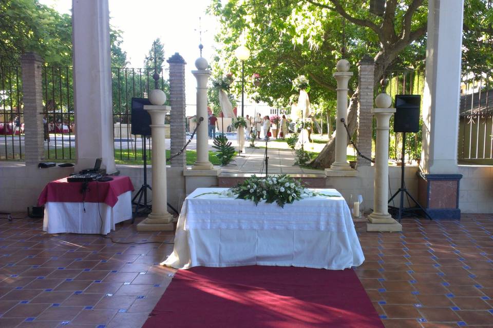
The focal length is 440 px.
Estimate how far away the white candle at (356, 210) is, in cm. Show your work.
Endpoints: (356, 201), (356, 217)
Actual size ≈ 26.1 cm
Size in the image = 217 - 201 = 16 px
Depth = focal length × actual size / size in the image = 440 × 26.1 / 16 = 717.8 cm
